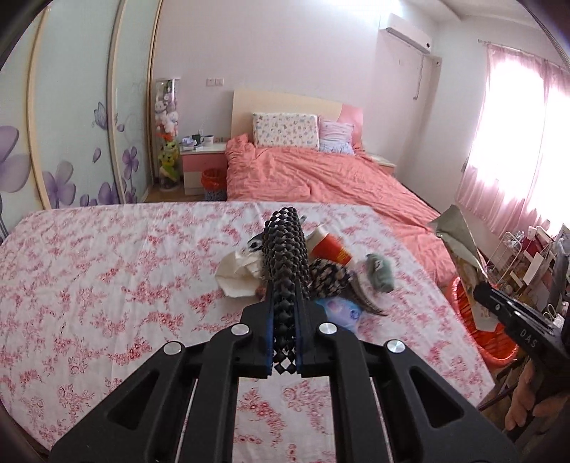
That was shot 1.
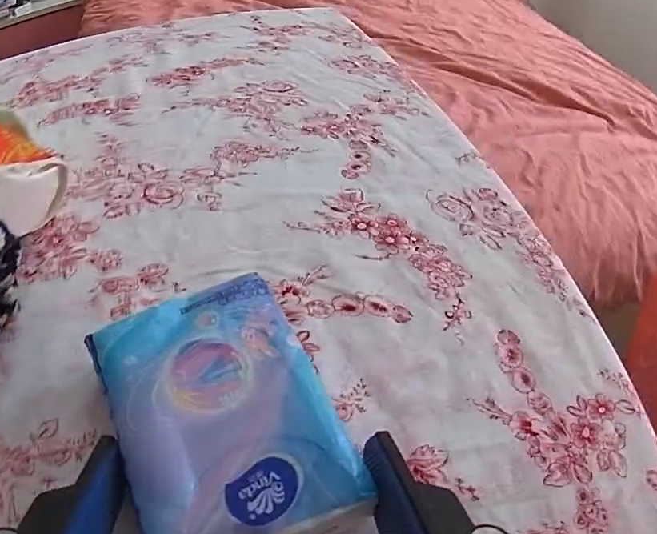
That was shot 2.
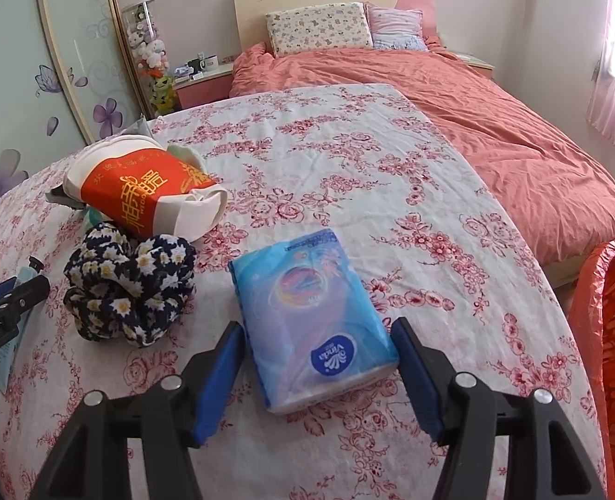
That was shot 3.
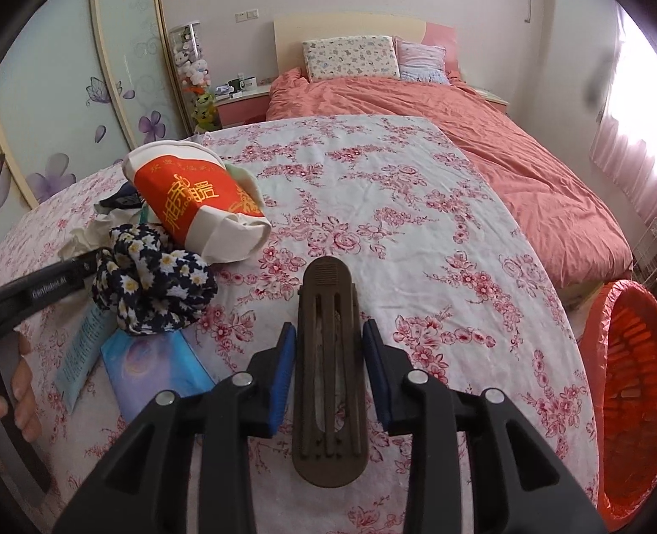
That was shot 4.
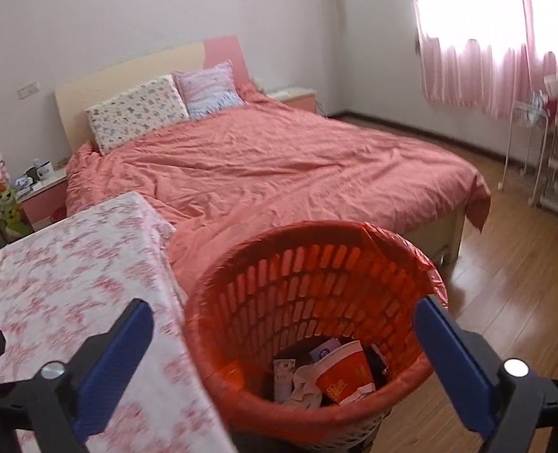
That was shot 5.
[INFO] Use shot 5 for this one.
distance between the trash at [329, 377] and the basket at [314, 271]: 17.7 cm.
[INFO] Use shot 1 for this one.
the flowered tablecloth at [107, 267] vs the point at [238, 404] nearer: The point at [238, 404].
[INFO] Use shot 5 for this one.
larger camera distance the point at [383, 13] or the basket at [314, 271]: The point at [383, 13].
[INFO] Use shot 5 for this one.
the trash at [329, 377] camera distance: 47.4 cm.
